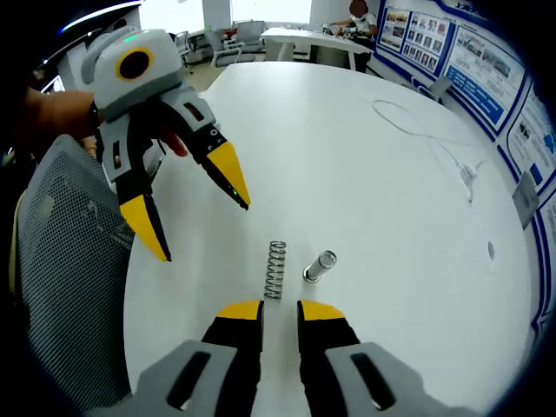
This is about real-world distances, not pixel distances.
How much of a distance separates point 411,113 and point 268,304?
22.00 inches

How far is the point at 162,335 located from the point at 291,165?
24.5 centimetres

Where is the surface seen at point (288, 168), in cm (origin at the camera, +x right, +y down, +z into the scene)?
(0.9, -5.9, 22.2)

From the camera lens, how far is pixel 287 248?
0.174 metres

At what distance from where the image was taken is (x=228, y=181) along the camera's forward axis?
4.60 inches

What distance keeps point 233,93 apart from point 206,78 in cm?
298.7

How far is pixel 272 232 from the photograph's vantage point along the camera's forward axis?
0.181 metres

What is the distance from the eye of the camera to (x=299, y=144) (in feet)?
0.803

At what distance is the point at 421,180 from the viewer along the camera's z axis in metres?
0.229

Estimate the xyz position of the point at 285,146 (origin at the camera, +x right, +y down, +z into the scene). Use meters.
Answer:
(0.006, -0.096, 0.242)

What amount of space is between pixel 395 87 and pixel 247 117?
24.12 inches

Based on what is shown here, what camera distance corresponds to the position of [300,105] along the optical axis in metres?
0.303

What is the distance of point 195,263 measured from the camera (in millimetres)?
162

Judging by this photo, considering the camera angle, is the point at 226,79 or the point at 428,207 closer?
the point at 428,207

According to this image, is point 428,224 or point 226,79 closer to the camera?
point 428,224

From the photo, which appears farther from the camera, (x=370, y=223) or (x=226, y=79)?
(x=226, y=79)

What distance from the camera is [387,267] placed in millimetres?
165

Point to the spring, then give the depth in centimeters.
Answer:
[276, 268], 16.0 centimeters
